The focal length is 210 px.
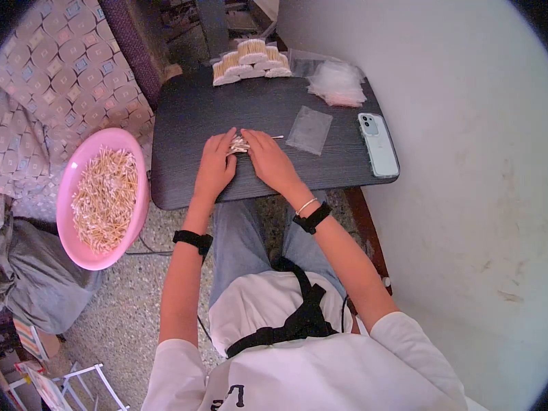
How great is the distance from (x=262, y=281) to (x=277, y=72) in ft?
1.633

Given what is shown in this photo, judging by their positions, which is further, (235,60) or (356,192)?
(356,192)

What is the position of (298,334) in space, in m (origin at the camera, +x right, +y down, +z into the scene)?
(0.045, 0.236, 0.331)

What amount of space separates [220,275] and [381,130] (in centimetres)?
54.0

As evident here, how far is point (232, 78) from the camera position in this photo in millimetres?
430

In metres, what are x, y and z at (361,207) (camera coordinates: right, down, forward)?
(0.364, 0.007, 0.828)

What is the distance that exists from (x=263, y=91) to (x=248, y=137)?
0.160 meters

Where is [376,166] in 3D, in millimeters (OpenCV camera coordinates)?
(232, -92, 430)

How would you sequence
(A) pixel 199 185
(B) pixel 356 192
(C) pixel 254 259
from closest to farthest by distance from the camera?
(A) pixel 199 185, (C) pixel 254 259, (B) pixel 356 192

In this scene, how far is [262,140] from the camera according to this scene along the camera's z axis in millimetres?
398

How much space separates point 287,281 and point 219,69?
0.531 m

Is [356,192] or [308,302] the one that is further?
[356,192]

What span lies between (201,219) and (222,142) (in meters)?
0.149

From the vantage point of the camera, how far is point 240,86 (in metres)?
0.465

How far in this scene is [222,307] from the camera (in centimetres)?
40.6

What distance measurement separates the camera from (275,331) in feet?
1.114

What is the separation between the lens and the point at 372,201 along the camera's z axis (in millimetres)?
728

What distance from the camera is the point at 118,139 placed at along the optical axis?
1.322 ft

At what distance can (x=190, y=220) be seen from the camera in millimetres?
366

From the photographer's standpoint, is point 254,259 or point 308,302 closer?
point 308,302

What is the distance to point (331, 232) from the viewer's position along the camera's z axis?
0.345 m

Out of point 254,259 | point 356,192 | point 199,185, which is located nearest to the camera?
point 199,185

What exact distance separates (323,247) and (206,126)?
35.9 centimetres
